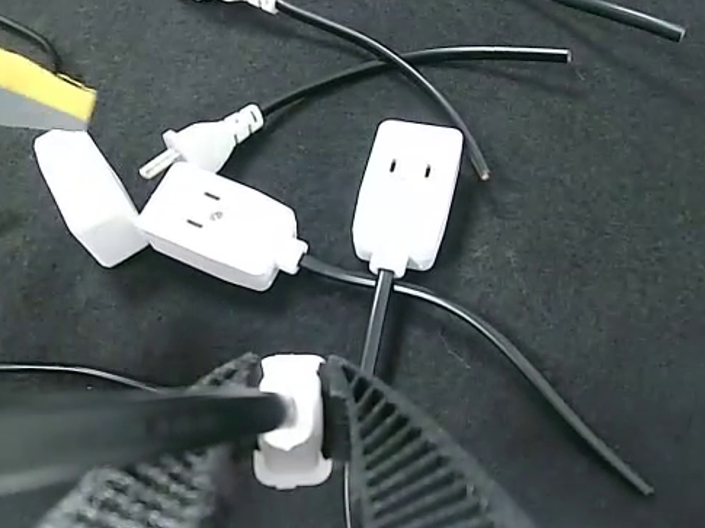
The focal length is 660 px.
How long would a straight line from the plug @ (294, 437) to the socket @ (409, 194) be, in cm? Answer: As the crow flies, the plug @ (294, 437) to the socket @ (409, 194) is 11.6 centimeters.
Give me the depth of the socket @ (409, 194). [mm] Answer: The range from the camera to the socket @ (409, 194) is 216 millimeters.
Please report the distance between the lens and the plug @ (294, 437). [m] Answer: The plug @ (294, 437) is at a depth of 0.122 meters.
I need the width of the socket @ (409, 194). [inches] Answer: Side to side, the width of the socket @ (409, 194) is about 1.2 inches.
